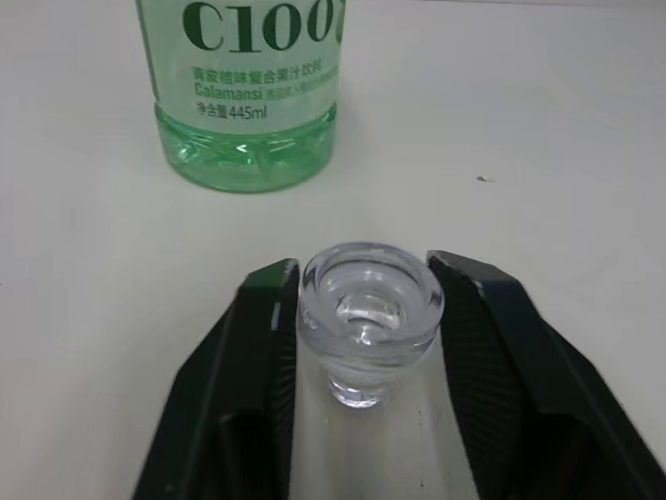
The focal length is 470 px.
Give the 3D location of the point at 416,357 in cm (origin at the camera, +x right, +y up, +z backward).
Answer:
(1.5, -2.0, -8.6)

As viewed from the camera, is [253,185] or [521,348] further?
[253,185]

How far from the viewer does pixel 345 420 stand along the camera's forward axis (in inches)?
4.14

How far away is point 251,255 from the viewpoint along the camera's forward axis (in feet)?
0.46

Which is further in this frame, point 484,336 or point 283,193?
point 283,193

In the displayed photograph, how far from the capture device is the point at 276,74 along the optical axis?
0.421ft

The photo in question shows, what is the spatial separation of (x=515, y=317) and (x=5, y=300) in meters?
0.12

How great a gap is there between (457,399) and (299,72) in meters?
0.10

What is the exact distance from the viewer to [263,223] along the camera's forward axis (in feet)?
0.49

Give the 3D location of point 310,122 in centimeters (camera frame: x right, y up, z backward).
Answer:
(-0.7, 4.1, -14.7)

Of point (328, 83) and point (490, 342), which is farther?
point (328, 83)

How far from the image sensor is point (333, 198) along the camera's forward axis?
16.1 cm

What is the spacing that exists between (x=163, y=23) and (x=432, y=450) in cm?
12.4

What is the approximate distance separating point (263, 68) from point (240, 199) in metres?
0.05

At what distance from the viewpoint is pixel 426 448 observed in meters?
0.10

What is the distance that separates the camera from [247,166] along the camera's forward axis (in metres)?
0.15

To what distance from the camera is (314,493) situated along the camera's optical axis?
0.311 feet

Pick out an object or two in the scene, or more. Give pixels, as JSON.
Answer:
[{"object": "small clear glass stopper", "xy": [369, 311]}]
